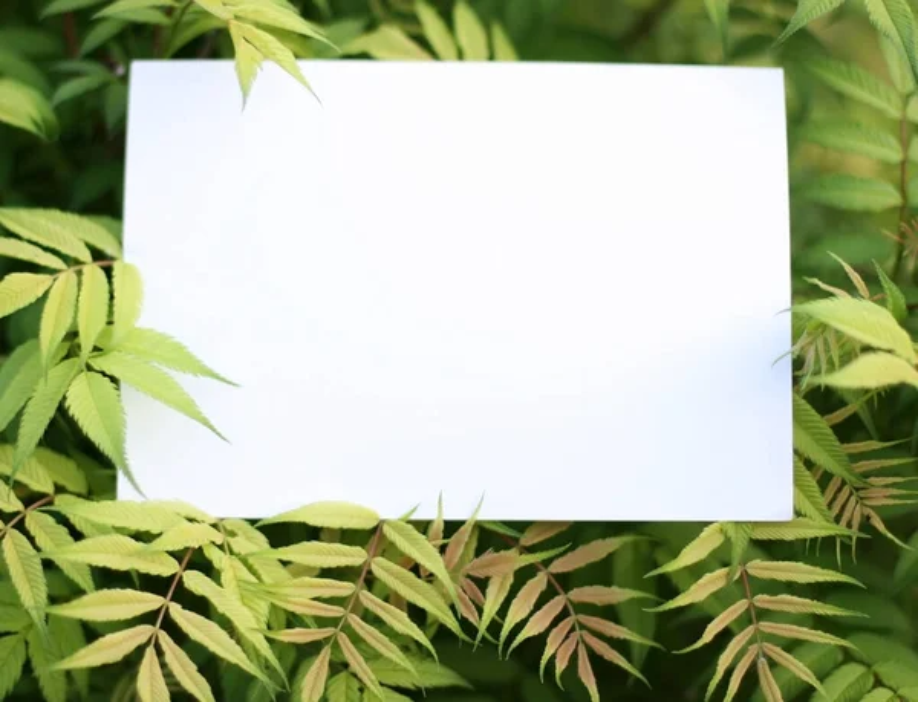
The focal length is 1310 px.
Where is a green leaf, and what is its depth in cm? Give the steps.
Position in the image: (152, 384)
Edge pixels: (95, 357), (222, 435)
Span in the image = √((222 − 95)² + (435 − 357)²) = 149 px
Physical span ≈ 6.5 cm
Distance = focal length × physical span / span in the image = 1310 × 6.5 / 149 = 57.1 cm
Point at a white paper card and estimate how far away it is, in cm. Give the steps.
Position in the image: (468, 286)
Edge pixels: (129, 259), (785, 309)
Span in the image = √((785 − 129)² + (309 − 259)²) = 658 px
Physical span ≈ 31.4 cm
Distance = focal length × physical span / span in the image = 1310 × 31.4 / 658 = 62.5 cm
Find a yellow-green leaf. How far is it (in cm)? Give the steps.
Position in the image: (109, 606)
Edge pixels: (48, 611), (164, 600)
Span in the image = √((164 − 48)² + (611 − 600)²) = 117 px
Physical span ≈ 5.0 cm
Distance = focal length × physical span / span in the image = 1310 × 5.0 / 117 = 56.0 cm
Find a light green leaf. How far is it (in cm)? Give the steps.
Position in the image: (117, 555)
Edge pixels: (46, 552), (178, 565)
Span in the image = √((178 − 46)² + (565 − 552)²) = 133 px
Physical span ≈ 5.7 cm
Distance = focal length × physical span / span in the image = 1310 × 5.7 / 133 = 56.1 cm
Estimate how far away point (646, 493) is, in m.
0.617
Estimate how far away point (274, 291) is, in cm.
62.6
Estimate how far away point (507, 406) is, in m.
0.620
